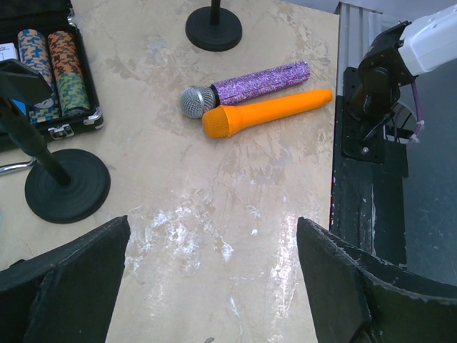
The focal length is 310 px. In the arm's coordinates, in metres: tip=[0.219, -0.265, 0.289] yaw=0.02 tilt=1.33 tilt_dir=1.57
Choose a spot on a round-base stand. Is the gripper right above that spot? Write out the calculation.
Round-base stand: at (63, 204)
Going straight down, the gripper lands at: (202, 294)
Offset right in the picture ≈ -0.189 m
Offset up in the picture ≈ 0.107 m
Picture right, in the arm's axes = (cos(yaw), sin(yaw)) = (cos(0.02), sin(0.02)) = (1.000, 0.020)
Picture up, in the arm's axes = (-sin(yaw), cos(yaw)) = (-0.020, 1.000)
Move = offset right · picture right + offset up · picture up = -0.189 · (1.000, 0.020) + 0.107 · (-0.020, 1.000) = (-0.191, 0.103) m
Goal = tip + move = (0.219, -0.265) + (-0.191, 0.103) = (0.028, -0.162) m
Length of the move = √((-0.191)² + 0.103²) = 0.217 m
Lined up (within 0.02 m)? 0.217 ≥ 0.02, so no
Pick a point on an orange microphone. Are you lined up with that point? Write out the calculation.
Orange microphone: at (227, 119)
Going straight down, the gripper lands at: (202, 294)
Offset right in the picture ≈ 0.027 m
Offset up in the picture ≈ 0.237 m
Picture right, in the arm's axes = (cos(yaw), sin(yaw)) = (cos(0.02), sin(0.02)) = (1.000, 0.020)
Picture up, in the arm's axes = (-sin(yaw), cos(yaw)) = (-0.020, 1.000)
Move = offset right · picture right + offset up · picture up = 0.027 · (1.000, 0.020) + 0.237 · (-0.020, 1.000) = (0.022, 0.238) m
Goal = tip + move = (0.219, -0.265) + (0.022, 0.238) = (0.241, -0.027) m
Length of the move = √(0.022² + 0.238²) = 0.239 m
Lined up (within 0.02 m)? 0.239 ≥ 0.02, so no
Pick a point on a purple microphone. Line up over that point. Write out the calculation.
Purple microphone: at (231, 91)
Going straight down, the gripper lands at: (202, 294)
Offset right in the picture ≈ 0.034 m
Offset up in the picture ≈ 0.297 m
Picture right, in the arm's axes = (cos(yaw), sin(yaw)) = (cos(0.02), sin(0.02)) = (1.000, 0.020)
Picture up, in the arm's axes = (-sin(yaw), cos(yaw)) = (-0.020, 1.000)
Move = offset right · picture right + offset up · picture up = 0.034 · (1.000, 0.020) + 0.297 · (-0.020, 1.000) = (0.028, 0.298) m
Goal = tip + move = (0.219, -0.265) + (0.028, 0.298) = (0.247, 0.033) m
Length of the move = √(0.028² + 0.298²) = 0.299 m
Lined up already (within 0.02 m)? 0.299 ≥ 0.02, so no
